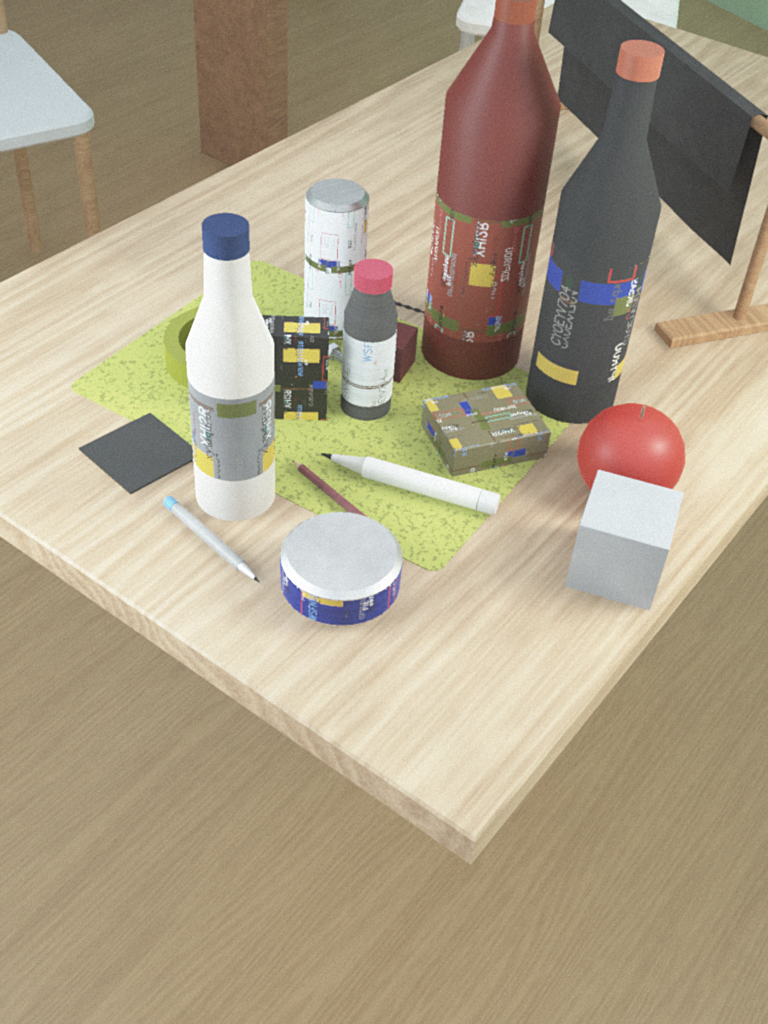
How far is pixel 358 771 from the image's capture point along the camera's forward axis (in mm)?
742

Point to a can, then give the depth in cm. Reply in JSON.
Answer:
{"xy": [333, 247], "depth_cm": 98.6}

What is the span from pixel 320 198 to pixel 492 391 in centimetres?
21.2

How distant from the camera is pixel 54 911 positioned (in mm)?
1433

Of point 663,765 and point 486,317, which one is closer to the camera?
point 486,317

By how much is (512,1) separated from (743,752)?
1.163 metres

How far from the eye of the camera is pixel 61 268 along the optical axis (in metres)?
1.115

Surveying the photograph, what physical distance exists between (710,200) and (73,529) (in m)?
0.676

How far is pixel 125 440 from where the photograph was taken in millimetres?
937

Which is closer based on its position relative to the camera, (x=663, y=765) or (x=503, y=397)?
(x=503, y=397)

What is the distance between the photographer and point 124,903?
56.93 inches

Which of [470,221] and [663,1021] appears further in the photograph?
[663,1021]

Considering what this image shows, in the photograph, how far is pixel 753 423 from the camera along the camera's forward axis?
1.005m

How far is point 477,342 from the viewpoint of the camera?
0.997m

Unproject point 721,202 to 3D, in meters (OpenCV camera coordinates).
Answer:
(0.318, -0.292, 1.113)

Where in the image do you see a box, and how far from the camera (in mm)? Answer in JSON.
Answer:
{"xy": [484, 429], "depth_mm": 932}

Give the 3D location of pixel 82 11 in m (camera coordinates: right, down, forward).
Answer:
(-0.878, -1.458, 3.437)

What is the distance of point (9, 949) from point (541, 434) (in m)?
0.933

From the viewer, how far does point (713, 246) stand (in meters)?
1.142
